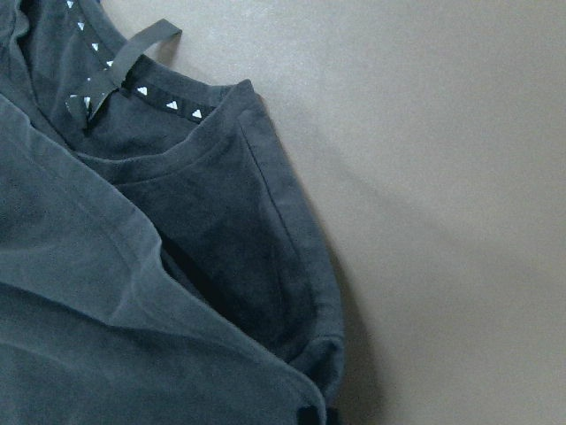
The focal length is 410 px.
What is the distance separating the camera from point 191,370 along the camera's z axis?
0.201 meters

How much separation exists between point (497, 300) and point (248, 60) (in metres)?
0.185

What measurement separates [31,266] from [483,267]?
0.800ft

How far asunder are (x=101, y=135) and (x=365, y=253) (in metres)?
0.182

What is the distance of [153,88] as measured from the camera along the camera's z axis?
0.843 ft

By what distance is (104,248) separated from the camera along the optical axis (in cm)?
22.7

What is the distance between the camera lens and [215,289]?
8.79 inches

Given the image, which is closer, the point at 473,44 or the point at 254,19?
the point at 473,44

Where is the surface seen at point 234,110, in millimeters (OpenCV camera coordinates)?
(-28, -58, 235)

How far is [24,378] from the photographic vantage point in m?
0.236

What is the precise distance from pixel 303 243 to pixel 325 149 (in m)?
0.054

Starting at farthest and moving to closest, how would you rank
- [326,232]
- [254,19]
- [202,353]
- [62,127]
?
[62,127], [254,19], [326,232], [202,353]

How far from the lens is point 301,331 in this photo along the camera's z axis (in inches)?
7.79

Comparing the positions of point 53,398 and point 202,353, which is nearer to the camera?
point 202,353

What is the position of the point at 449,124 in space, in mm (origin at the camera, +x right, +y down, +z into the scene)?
(84, -44, 207)

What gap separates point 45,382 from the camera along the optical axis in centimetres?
23.3

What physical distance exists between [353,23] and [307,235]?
0.396ft

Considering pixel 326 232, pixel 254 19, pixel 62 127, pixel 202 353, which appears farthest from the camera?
pixel 62 127

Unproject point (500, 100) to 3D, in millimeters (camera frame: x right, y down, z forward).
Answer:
(107, -55, 202)

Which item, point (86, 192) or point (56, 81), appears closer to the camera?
point (86, 192)

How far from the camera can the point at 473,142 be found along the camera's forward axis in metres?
0.203

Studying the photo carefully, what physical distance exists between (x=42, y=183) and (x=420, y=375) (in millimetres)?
239

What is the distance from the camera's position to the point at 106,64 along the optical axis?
27.1 centimetres
